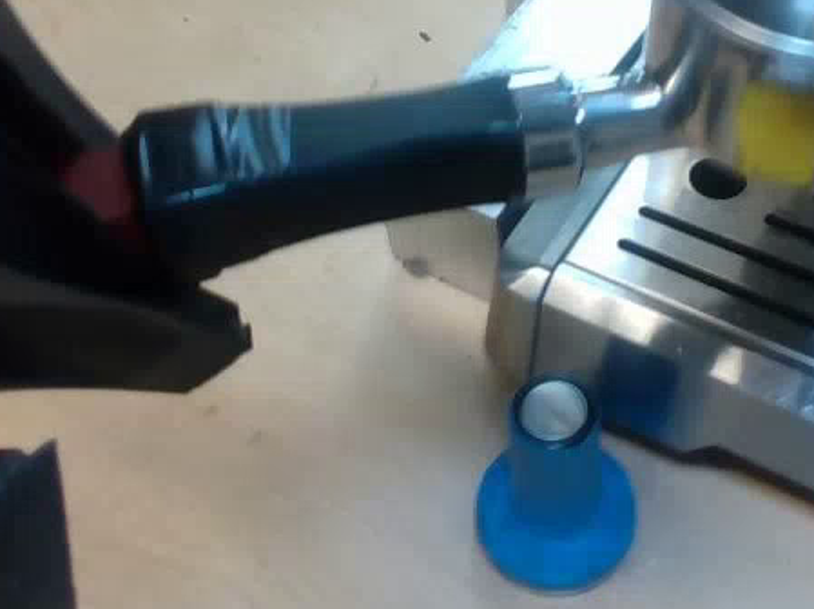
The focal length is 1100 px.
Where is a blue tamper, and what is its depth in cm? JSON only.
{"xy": [553, 506], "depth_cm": 32.0}
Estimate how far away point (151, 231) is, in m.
0.20
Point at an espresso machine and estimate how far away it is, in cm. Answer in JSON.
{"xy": [800, 332], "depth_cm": 32.8}
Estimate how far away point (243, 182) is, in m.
0.20
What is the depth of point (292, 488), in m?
0.37
